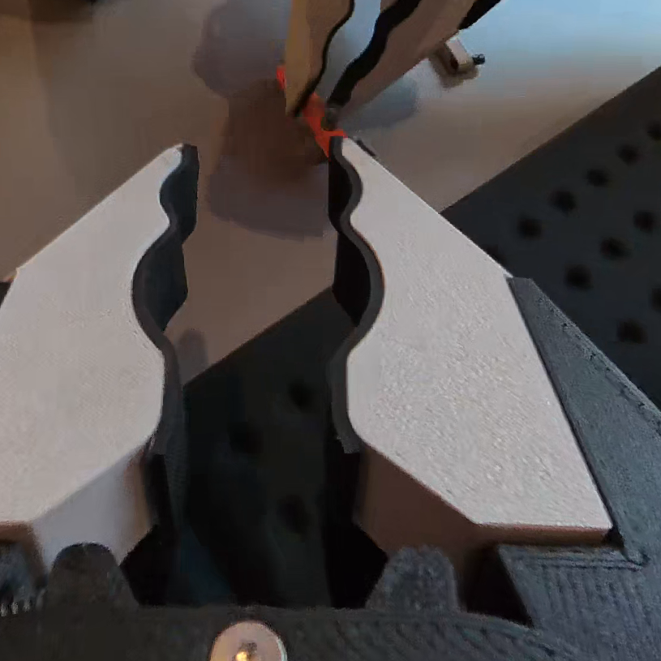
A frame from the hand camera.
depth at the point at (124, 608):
2.4 in
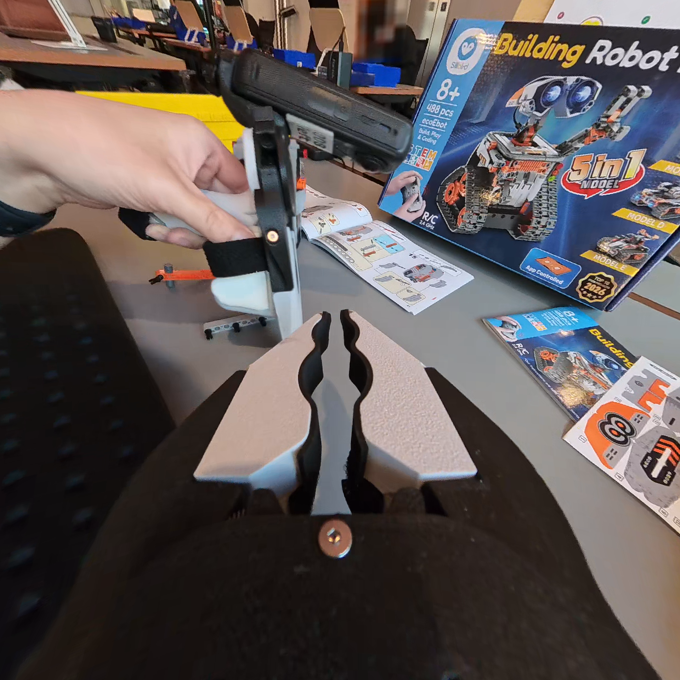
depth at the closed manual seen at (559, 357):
10.8 in
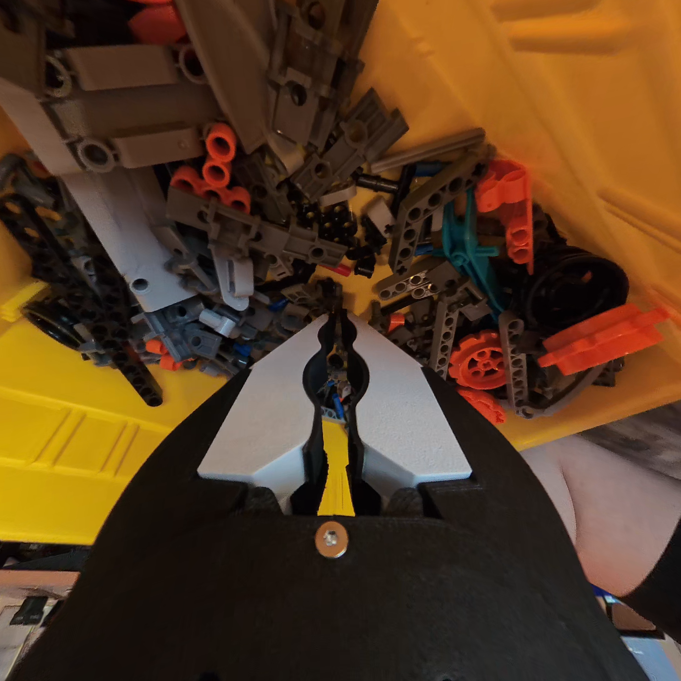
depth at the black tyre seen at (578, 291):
4.3 in
